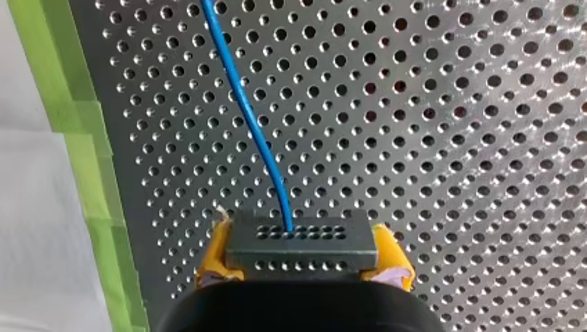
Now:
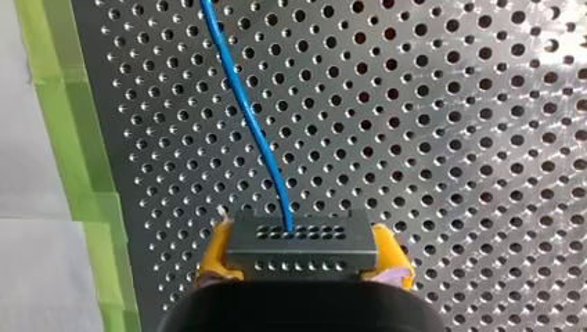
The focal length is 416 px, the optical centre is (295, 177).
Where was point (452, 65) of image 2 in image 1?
out of view
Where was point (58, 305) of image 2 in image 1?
[45, 220]
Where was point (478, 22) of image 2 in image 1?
out of view
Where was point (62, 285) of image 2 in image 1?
[47, 200]
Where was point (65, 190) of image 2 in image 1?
[42, 98]
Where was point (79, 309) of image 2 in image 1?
[66, 224]
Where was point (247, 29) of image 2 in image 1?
out of view
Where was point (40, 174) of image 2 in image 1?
[15, 81]
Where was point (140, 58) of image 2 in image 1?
out of view
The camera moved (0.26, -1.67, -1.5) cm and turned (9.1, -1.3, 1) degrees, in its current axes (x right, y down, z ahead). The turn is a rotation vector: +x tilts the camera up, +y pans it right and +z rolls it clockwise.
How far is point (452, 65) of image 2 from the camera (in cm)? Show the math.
Match in image 1: out of view, so can't triangulate
Estimated depth: about 28.2 cm
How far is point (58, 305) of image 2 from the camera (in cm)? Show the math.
Match in image 1: (45, 220)
Lens distortion: small
Corrected for the turn = (45, 220) rotated by (-9.1, 1.3, -1) degrees = (52, 292)
Disparity in y = 292 - 305 = -13 px
Pixels from centre = 292 - 177 = 115 px
Depth = (focal length * move down - pixels from centre * move ahead) / disparity = (416 * (-1.67) - 115 * (-1.5)) / (-13) = (-694.72 - (-172.5)) / (-13) = -522.22 / (-13) = 40.2 cm
